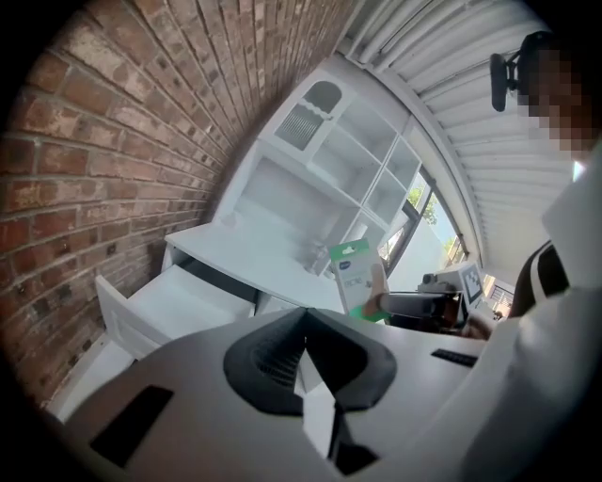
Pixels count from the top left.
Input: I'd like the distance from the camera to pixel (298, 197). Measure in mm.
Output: 1003 mm
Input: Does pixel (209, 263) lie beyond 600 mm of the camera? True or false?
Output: False
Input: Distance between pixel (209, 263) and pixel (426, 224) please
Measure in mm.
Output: 2714 mm
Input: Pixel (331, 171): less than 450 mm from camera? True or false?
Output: False
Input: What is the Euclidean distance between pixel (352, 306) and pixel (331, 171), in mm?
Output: 1014 mm
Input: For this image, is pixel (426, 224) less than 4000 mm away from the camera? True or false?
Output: True
